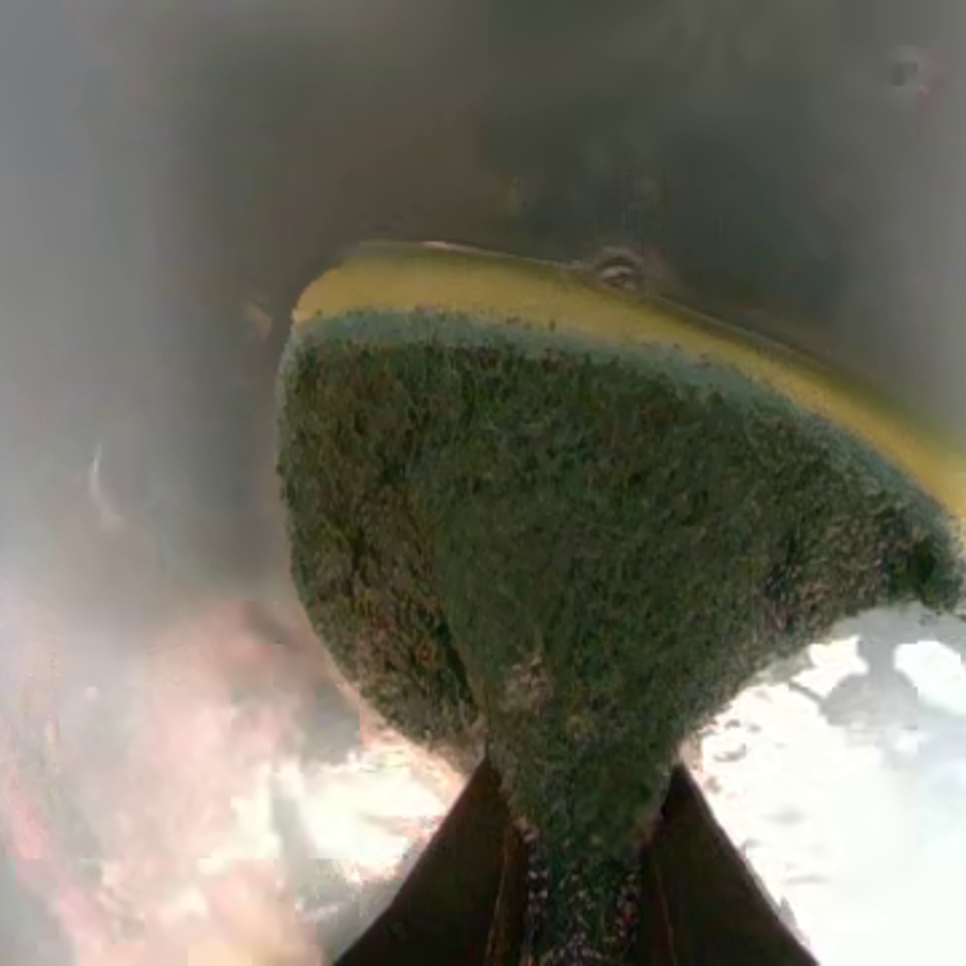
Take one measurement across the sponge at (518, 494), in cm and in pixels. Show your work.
Physical size ~ 5.2 cm
Edge pixels: (307, 287), (728, 701)
Size in the image = sqrt((728 - 307)**2 + (701 - 287)**2) = 590 px
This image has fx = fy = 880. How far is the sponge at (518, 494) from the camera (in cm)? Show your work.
Distance = focal length * physical size / size in the image = 880 * 5.2 / 590 = 7.8 cm
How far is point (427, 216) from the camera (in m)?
0.077
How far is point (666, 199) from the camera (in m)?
0.076
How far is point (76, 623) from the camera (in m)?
0.095
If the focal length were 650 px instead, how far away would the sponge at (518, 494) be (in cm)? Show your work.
Distance = focal length * physical size / size in the image = 650 * 5.2 / 590 = 5.7 cm
